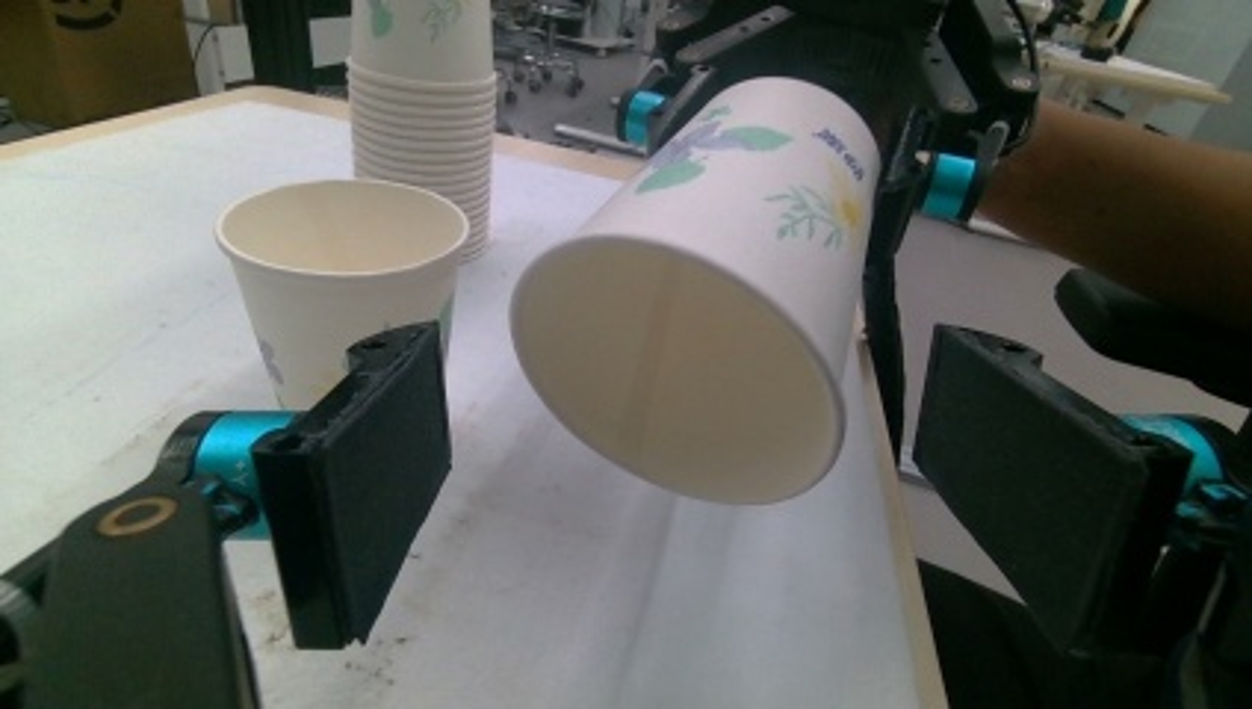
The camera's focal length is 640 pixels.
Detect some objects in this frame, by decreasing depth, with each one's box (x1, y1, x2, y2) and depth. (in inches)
cardboard box: [0, 0, 198, 127], 74.0 in
office chair: [915, 272, 1252, 709], 3.0 in

